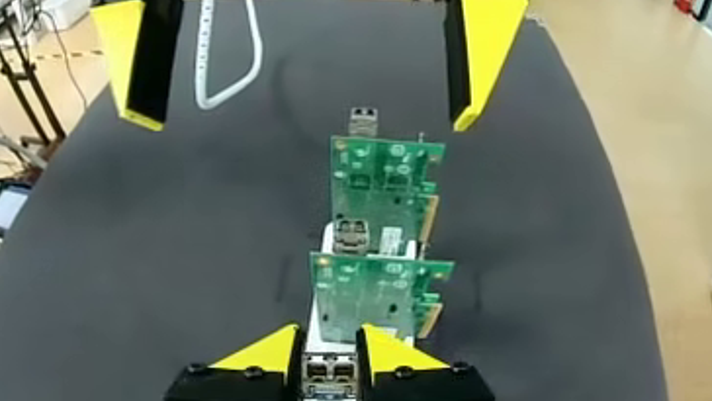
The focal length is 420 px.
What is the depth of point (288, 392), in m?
0.09
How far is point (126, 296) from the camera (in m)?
0.32
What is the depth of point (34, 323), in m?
0.29
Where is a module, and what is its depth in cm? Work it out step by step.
Pixel: (360, 290)
Endpoints: (315, 297), (440, 304)
Apparent size = √((440 − 315)² + (304 − 297)²) = 125 px
Actual size ≈ 6.7 cm
Depth = focal length × actual size ÷ apparent size = 420 × 6.7 ÷ 125 = 22.5 cm
